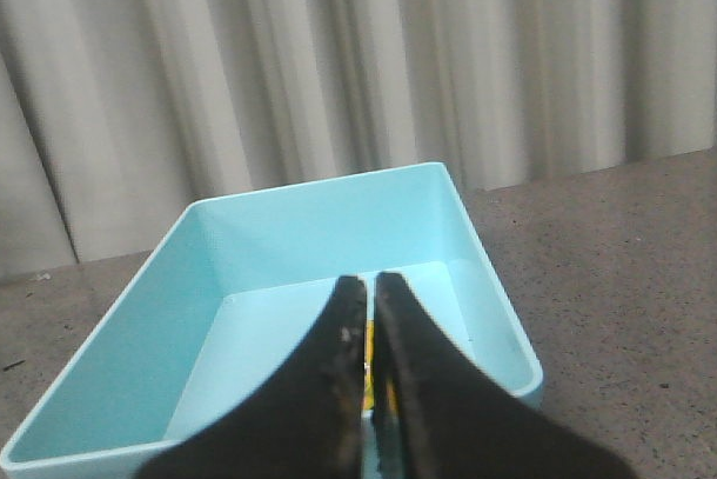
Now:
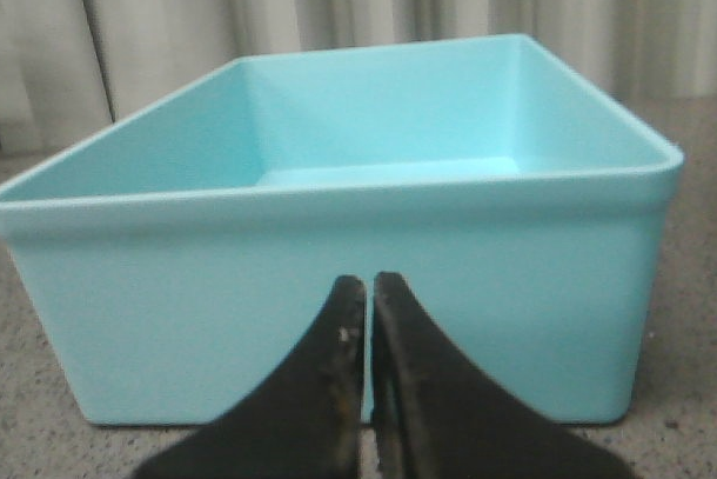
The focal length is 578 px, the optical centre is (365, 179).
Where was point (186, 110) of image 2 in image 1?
[148, 285]
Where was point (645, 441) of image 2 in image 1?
out of view
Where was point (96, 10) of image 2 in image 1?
[47, 146]
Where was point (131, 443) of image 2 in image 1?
out of view
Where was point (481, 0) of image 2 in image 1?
[404, 105]
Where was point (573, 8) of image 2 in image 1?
[486, 104]
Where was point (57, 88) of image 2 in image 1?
[14, 223]
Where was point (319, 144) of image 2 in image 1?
[271, 267]
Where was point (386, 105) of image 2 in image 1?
[328, 228]
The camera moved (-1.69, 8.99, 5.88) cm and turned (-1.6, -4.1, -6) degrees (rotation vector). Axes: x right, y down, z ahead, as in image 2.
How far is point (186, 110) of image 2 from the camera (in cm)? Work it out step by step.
In image 1: (148, 285)
Lens distortion: small
Without the rotation = (148, 285) rotated by (1.6, 4.1, 6) degrees = (186, 246)
Parallax in y = 246 − 110 = 136 px
Pixels from centre = 246 − 179 = 67 px
Depth = (focal length × move down − pixels from centre × move ahead) / parallax = (578 × 8.99 − 67 × 5.88) / 136 = (5196.22 − 393.96) / 136 = 4802.26 / 136 = 35.3 cm
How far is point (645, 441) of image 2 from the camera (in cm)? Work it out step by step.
In image 1: out of view, so can't triangulate
Estimated depth ≈ 22.0 cm
